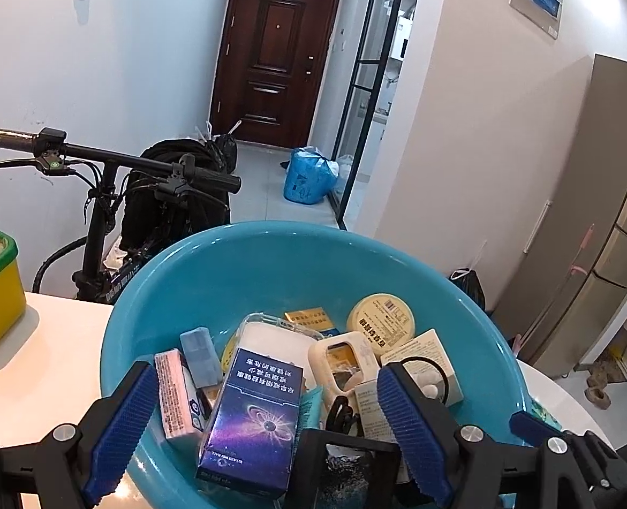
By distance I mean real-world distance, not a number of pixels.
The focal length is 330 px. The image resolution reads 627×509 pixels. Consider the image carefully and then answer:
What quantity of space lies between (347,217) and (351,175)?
12.74 inches

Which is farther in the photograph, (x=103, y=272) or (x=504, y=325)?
(x=504, y=325)

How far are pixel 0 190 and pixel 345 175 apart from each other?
2243 mm

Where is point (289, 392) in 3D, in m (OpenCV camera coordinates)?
(-0.014, 0.091, 0.204)

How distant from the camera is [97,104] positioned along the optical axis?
3.290 ft

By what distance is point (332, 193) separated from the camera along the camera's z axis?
2.71 metres

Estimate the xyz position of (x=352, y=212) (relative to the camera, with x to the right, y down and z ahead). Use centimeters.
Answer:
(29.2, -31.3, 245.5)

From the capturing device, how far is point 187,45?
194.3 centimetres

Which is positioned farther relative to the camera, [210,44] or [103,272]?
[210,44]

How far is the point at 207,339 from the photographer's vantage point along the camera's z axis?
218 millimetres

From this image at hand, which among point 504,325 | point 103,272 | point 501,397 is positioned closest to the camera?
point 501,397

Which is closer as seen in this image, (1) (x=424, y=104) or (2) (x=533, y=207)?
(1) (x=424, y=104)

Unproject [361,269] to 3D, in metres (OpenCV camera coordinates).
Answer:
(0.055, 0.017, 0.372)

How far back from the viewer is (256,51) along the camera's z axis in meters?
3.21

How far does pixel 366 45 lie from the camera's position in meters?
2.27

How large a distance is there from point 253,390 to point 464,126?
1.42m

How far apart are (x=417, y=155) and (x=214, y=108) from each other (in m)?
2.99

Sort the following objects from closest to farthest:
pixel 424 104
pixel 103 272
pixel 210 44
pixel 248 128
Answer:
1. pixel 103 272
2. pixel 424 104
3. pixel 210 44
4. pixel 248 128

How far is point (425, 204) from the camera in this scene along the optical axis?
1434 mm

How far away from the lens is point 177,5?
4.859ft

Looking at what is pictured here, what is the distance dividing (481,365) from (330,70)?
140.96 inches

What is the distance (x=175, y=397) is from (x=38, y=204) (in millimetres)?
995

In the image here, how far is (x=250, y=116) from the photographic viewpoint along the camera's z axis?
11.897ft
